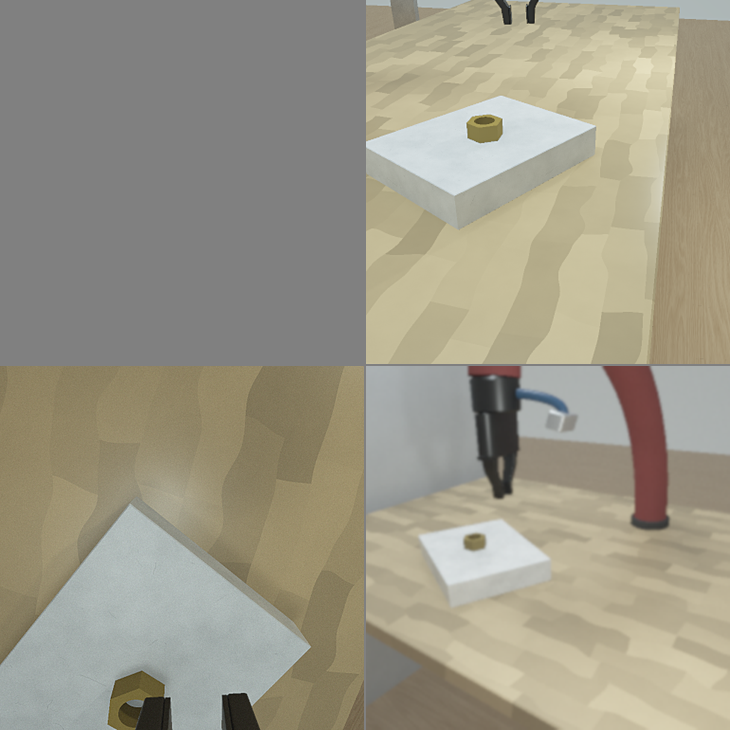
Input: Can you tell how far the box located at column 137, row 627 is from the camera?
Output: 0.243 metres
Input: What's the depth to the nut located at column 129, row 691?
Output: 0.234 metres
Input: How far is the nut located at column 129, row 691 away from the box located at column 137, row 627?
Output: 0.045 metres
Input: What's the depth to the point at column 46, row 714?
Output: 0.262 metres
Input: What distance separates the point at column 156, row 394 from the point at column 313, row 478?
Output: 0.138 metres
